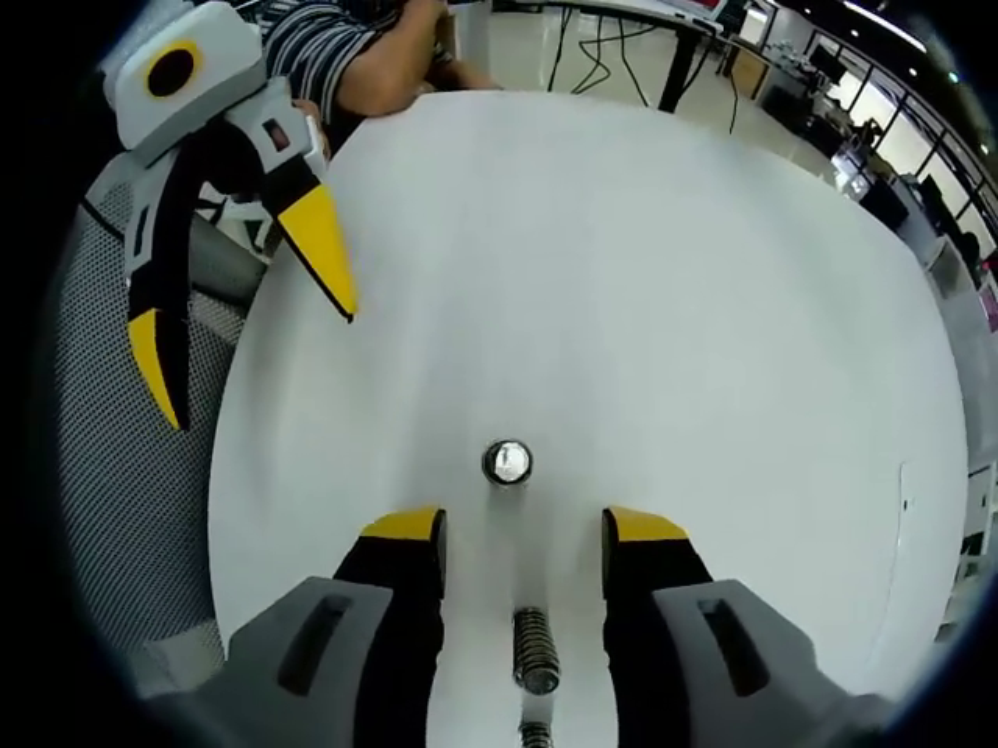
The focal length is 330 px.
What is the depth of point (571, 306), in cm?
18.0
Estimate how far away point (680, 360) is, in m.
0.169
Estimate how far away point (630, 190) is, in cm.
22.3
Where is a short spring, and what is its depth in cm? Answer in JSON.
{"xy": [535, 652], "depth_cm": 8.1}
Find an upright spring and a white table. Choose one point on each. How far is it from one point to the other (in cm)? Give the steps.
Upright spring: at (507, 462), depth ≈ 13.5 cm
White table: at (655, 281), depth ≈ 18.9 cm
Gap across the image ≈ 13.2 cm
Depth gap = 18.9 − 13.5 = 5.4 cm
Total distance = √(gap across the image² + depth gap²) = √(13.2² + 5.4²) = 14.3 cm
